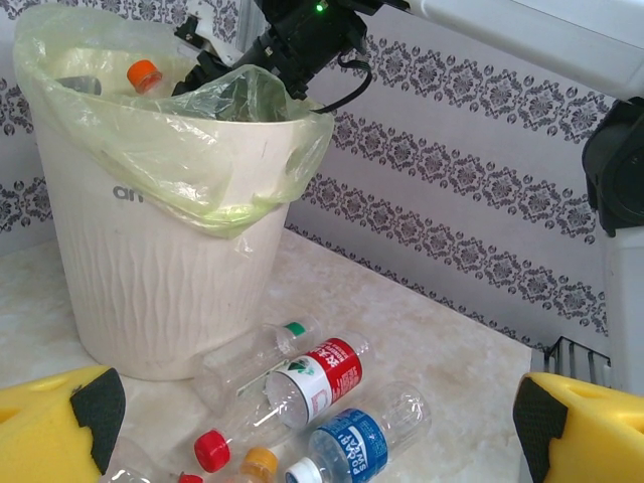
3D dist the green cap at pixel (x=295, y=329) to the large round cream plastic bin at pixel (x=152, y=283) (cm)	19
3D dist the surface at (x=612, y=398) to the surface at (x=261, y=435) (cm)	37
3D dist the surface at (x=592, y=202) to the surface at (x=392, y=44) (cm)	45
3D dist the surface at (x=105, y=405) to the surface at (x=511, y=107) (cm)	66
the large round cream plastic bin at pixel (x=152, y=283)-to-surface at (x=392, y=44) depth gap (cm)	30
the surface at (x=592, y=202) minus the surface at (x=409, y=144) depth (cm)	-37
